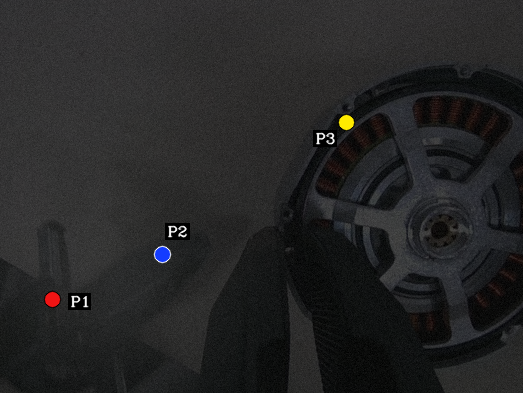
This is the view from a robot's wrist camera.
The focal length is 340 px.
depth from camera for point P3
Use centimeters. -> 9.5 cm
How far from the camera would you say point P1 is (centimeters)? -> 14.8 cm
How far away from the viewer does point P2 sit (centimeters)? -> 16.4 cm
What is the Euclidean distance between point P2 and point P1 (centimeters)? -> 5.1 cm
